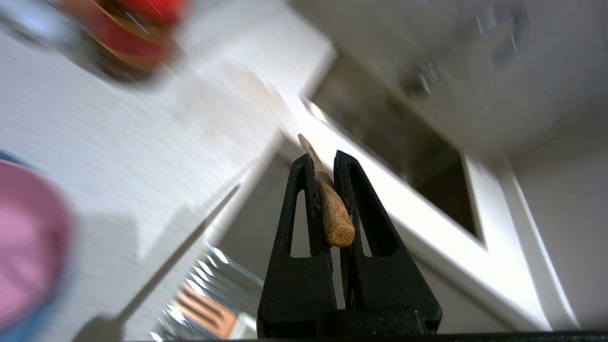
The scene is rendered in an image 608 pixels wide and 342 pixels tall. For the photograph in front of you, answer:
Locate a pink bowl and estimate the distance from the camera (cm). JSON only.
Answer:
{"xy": [24, 247], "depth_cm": 22.7}

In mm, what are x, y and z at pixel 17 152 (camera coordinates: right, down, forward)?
(-230, -18, 251)

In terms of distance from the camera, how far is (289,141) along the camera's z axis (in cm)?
43.4

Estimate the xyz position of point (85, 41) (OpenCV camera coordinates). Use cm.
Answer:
(-23.5, -14.6, 33.5)

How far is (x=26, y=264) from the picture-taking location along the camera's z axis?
223 mm

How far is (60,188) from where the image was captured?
252 mm

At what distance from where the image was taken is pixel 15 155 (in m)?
0.251

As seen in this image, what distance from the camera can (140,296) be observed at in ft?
0.830

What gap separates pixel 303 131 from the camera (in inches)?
18.22

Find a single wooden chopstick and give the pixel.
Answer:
(327, 199)

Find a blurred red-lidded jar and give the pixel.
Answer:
(128, 33)

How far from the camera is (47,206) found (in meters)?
0.242

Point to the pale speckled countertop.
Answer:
(118, 156)

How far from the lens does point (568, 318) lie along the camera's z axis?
0.595 metres
